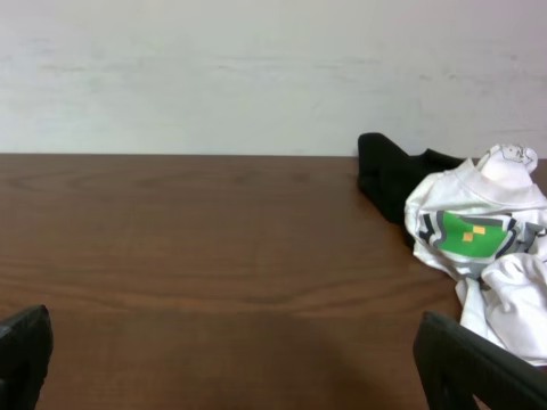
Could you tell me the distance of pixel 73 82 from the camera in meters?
0.539

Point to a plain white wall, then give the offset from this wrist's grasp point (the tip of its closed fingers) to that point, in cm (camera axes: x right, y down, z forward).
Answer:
(214, 67), offset (-7.7, -23.9, 44.8)

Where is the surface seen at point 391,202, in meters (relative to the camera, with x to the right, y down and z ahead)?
(0.144, -0.004, 0.473)

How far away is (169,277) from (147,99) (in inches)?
12.81

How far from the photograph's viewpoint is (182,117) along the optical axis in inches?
22.76

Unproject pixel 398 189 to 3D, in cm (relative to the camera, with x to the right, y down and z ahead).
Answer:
(15.3, -1.9, 47.8)

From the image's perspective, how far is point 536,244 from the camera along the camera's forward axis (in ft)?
1.116

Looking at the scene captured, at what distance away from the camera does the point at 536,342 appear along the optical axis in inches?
10.99

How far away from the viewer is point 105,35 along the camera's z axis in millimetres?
508

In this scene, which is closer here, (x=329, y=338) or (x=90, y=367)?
(x=90, y=367)

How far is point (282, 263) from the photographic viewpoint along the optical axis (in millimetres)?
385

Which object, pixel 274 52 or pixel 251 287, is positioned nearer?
pixel 251 287

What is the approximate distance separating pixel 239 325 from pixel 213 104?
371mm

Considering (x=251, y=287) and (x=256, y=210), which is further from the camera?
(x=256, y=210)

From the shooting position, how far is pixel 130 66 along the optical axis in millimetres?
533

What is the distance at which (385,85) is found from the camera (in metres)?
0.579

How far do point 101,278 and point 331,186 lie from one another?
0.331 m

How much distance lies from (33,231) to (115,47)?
0.291m
